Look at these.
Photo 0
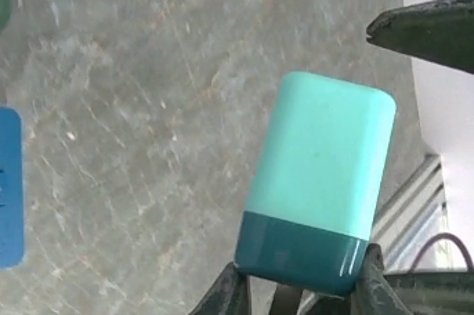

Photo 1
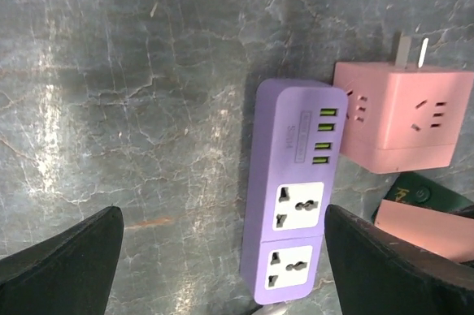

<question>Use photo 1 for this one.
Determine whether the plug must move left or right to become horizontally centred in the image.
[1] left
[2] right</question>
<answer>1</answer>
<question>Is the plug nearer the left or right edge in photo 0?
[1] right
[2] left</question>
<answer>1</answer>
